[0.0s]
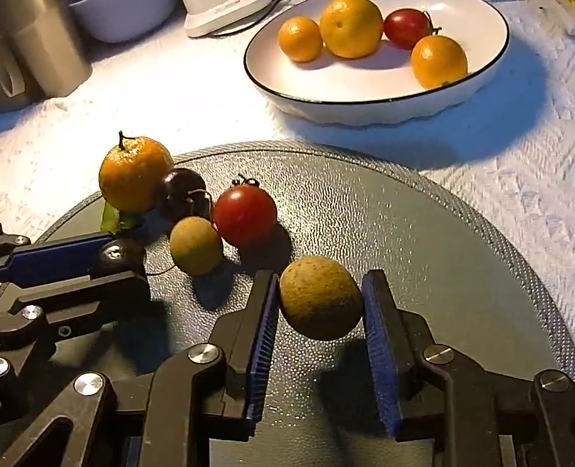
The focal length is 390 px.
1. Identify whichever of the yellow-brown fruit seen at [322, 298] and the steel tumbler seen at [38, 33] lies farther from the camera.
the steel tumbler
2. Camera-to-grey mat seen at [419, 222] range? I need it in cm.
about 16.0 cm
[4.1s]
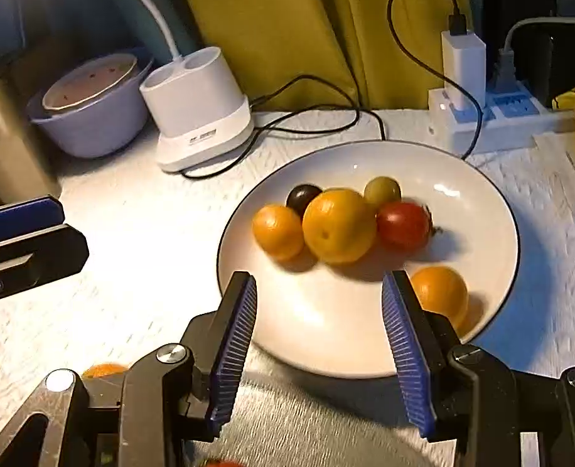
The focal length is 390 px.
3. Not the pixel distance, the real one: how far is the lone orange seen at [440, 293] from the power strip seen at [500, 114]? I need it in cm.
about 18.1 cm
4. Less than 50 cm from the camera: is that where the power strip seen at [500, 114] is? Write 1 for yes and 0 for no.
1
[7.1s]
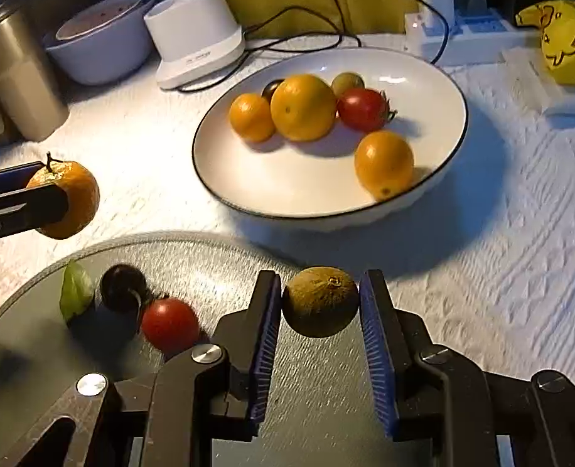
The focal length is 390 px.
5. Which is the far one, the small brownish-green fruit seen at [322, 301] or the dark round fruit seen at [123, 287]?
the dark round fruit
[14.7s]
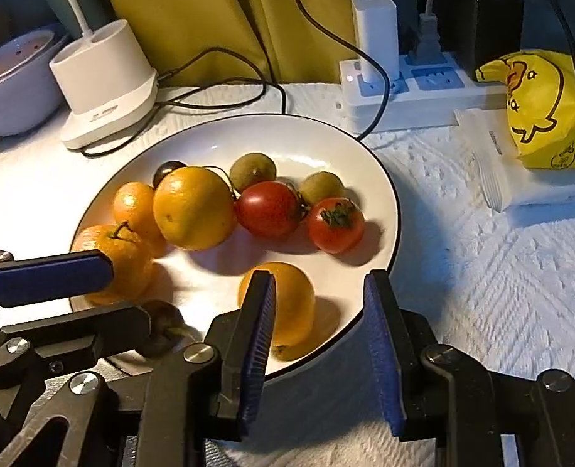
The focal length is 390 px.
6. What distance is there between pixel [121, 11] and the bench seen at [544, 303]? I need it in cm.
about 40.6 cm
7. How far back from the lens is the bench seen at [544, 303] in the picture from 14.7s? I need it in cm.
about 15.5 cm
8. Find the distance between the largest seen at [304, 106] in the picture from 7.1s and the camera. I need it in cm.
about 22.6 cm
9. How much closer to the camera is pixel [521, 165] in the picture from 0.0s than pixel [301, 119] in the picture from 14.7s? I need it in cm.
7.0 cm
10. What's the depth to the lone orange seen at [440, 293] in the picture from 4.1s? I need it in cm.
about 17.6 cm
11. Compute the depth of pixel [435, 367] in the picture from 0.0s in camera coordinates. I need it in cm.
about 7.6 cm
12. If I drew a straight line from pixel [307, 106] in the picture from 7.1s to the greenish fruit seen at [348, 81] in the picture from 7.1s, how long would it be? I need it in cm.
about 4.8 cm
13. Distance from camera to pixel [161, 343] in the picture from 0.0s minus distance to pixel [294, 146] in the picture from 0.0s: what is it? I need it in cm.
about -5.4 cm
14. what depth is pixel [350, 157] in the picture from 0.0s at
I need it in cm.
about 19.6 cm
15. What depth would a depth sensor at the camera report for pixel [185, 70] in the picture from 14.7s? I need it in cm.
about 34.9 cm
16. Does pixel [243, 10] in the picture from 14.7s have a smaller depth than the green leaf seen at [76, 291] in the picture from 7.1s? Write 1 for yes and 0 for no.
0
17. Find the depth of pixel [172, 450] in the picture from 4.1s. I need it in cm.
about 5.7 cm
